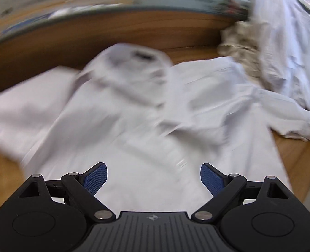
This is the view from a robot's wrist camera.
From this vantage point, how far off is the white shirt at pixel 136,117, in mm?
roughly 298 mm
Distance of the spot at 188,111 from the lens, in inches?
roughly 11.8 in
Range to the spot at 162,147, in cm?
roughly 29.8 cm
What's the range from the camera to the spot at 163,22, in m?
roughly 0.386 m
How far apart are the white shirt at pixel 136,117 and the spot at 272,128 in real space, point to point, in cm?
roughly 37.2 cm
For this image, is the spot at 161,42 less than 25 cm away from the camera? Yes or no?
no
